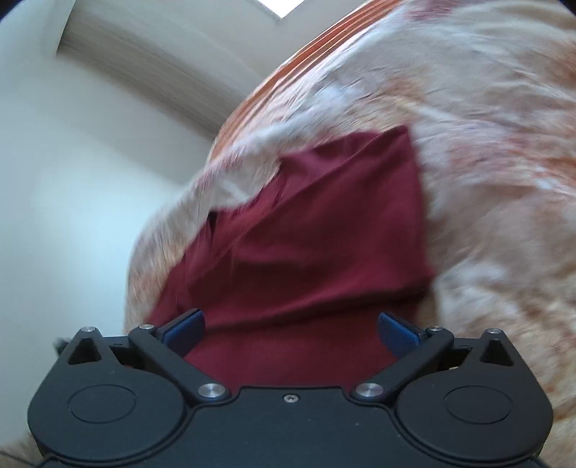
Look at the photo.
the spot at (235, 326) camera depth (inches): 13
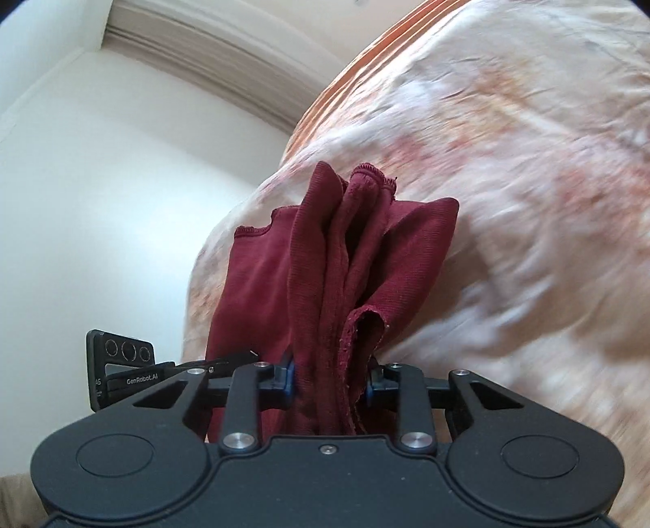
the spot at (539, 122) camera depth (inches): 7
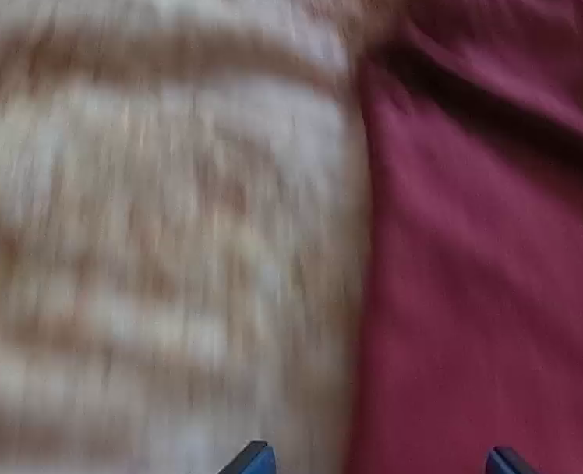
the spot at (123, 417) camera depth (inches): 5
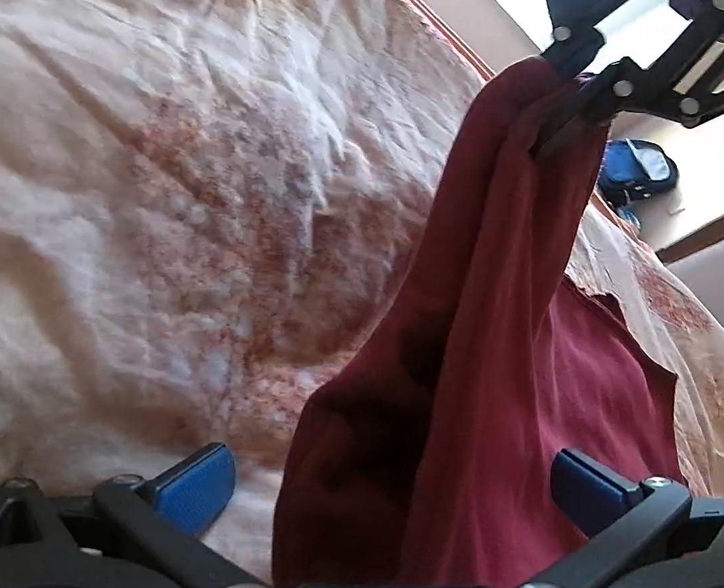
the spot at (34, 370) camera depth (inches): 4
